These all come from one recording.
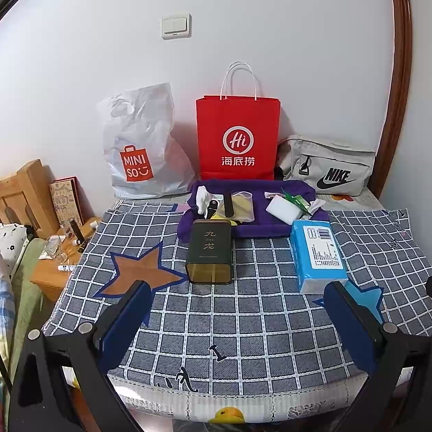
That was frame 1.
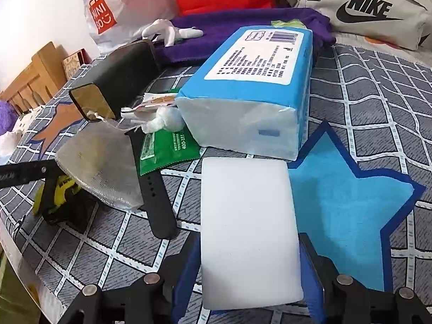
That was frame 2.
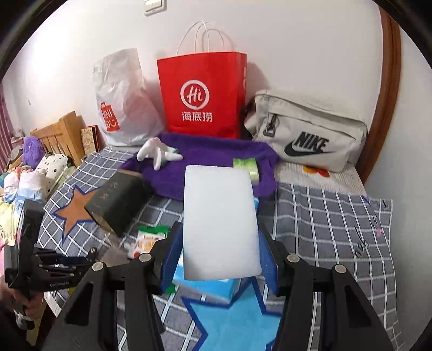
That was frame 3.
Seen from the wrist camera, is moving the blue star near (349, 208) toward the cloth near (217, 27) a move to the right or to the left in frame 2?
left
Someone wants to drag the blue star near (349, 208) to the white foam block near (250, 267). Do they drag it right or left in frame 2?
left
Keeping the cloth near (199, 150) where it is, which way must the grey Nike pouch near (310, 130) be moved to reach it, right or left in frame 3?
left
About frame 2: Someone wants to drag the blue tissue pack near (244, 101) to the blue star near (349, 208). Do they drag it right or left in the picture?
right
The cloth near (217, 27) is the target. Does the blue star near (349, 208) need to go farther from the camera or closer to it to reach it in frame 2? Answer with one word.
farther
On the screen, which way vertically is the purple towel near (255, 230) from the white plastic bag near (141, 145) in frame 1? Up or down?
down
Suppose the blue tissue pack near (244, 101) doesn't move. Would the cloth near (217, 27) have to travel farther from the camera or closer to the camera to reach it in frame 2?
closer
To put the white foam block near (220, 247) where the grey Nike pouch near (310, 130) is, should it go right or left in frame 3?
right
